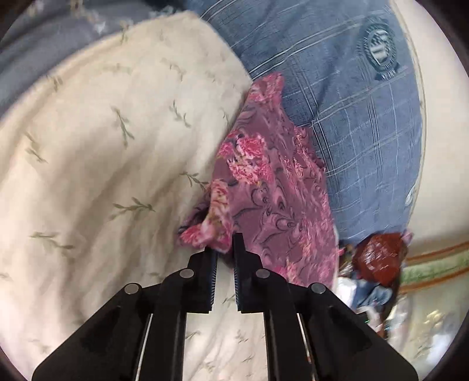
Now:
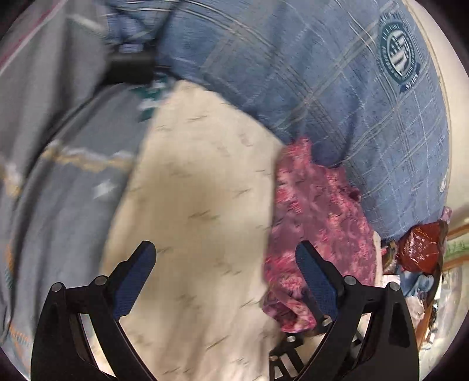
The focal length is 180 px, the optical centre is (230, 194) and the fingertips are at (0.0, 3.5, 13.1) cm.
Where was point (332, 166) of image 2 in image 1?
[300, 125]
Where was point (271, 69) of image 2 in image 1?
[263, 20]
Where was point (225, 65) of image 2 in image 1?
[227, 11]
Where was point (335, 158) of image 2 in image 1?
[304, 118]
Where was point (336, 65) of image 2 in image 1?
[318, 34]
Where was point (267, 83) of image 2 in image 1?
[256, 30]
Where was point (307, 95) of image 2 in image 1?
[288, 48]
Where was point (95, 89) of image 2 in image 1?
out of view
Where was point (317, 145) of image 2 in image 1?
[289, 98]
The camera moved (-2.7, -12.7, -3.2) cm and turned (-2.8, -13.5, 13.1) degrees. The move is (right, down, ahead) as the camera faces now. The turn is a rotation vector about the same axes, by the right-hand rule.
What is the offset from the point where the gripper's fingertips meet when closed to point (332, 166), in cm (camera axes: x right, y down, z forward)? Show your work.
Same point in image 1: (300, 125)
Lens distortion: too large to triangulate
Depth by eye ≈ 29.3 cm
Right of the camera ≈ 18.9 cm
Down from the camera ≈ -5.2 cm
Offset = (right, down, depth) − fingertips = (18.9, -5.2, 29.3) − (0.0, 3.5, 13.1) = (18.9, -8.7, 16.2) cm
Between the fingers? no
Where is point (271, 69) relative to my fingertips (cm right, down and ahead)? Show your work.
Same point in image 1: (263, 20)
Lens distortion: too large to triangulate
Depth by eye ≈ 19.2 cm
Right of the camera ≈ 5.4 cm
Down from the camera ≈ -16.5 cm
Offset = (right, down, depth) − fingertips = (5.4, -16.5, 19.2) − (0.0, 3.5, 13.1) = (5.4, -20.0, 6.1) cm
Between the fingers? no
